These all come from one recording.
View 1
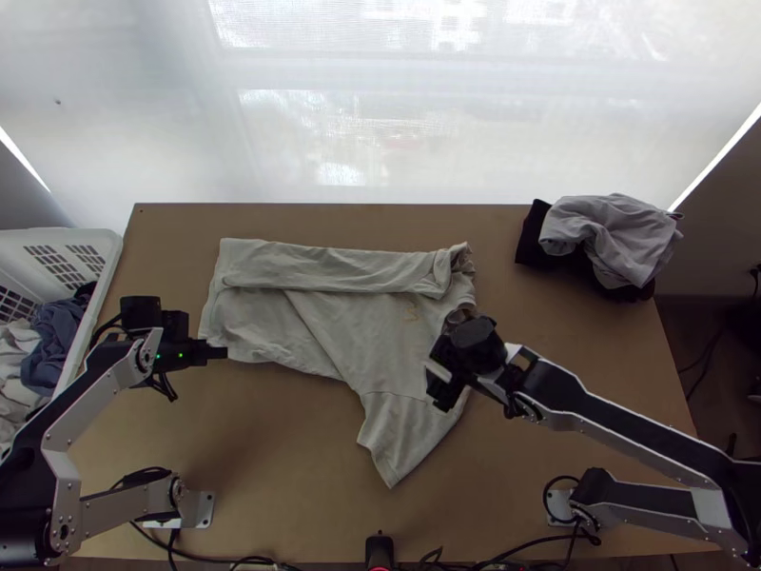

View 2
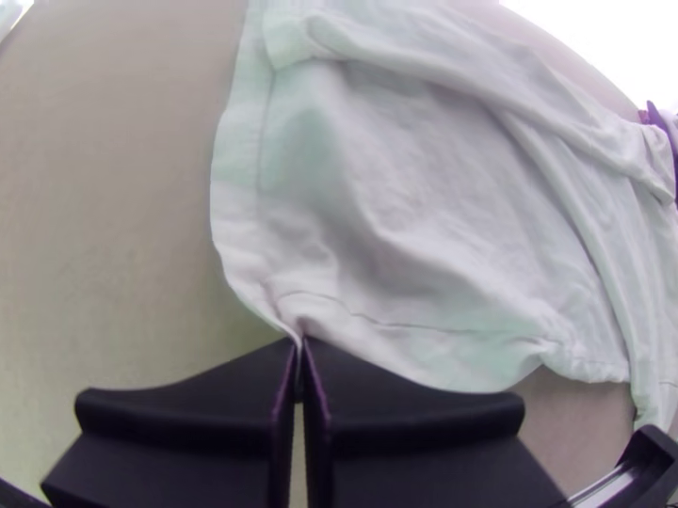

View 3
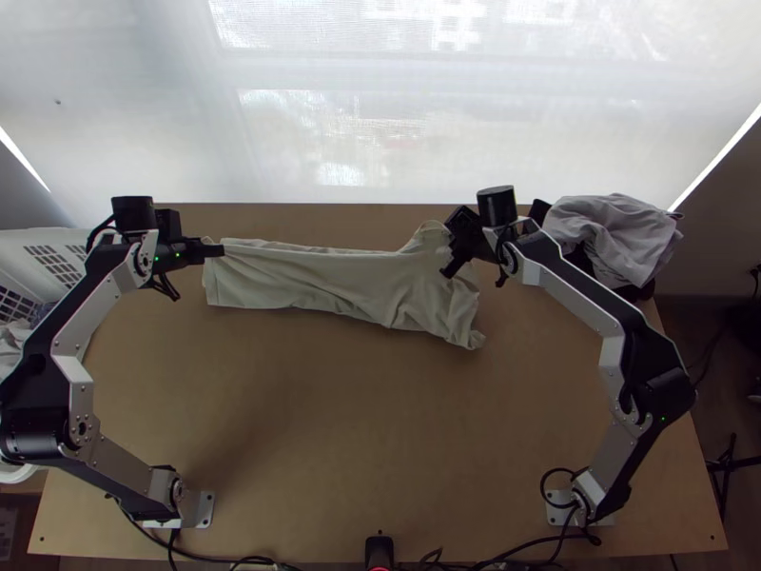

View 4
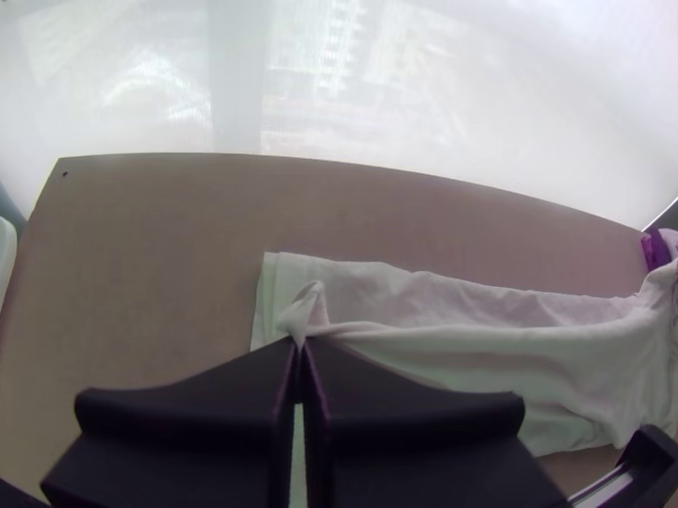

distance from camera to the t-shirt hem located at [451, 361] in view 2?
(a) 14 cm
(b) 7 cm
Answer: a
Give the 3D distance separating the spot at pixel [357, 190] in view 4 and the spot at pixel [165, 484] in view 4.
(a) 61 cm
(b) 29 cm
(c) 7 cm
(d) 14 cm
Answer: b
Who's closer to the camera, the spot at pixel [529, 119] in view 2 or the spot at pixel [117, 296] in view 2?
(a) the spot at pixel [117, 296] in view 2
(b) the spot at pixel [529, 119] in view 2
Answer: a
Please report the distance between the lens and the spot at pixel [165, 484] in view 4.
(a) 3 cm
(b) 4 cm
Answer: a
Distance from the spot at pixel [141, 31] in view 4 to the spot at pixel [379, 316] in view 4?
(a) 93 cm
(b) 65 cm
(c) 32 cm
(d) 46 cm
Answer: d
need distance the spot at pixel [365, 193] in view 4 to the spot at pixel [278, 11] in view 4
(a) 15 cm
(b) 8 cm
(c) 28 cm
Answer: c
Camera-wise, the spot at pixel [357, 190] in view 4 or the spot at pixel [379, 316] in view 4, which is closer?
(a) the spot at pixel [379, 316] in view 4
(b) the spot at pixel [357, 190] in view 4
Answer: a
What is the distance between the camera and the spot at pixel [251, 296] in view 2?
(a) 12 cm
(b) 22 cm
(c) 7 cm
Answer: a
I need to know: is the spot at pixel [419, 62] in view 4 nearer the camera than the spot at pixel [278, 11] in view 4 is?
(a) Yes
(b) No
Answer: b
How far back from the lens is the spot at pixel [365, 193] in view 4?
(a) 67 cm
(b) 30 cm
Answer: b
